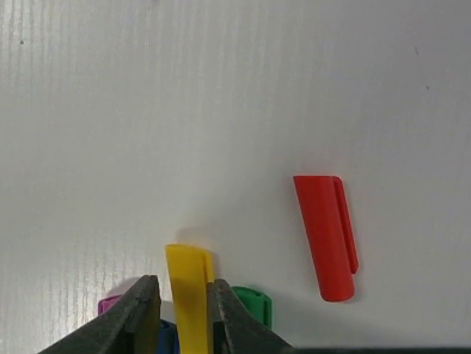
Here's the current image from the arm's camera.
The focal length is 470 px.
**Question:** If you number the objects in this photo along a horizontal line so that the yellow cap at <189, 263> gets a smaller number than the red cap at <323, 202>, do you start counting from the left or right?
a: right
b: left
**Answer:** b

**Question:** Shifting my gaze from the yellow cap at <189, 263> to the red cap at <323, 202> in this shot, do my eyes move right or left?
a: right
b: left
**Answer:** a

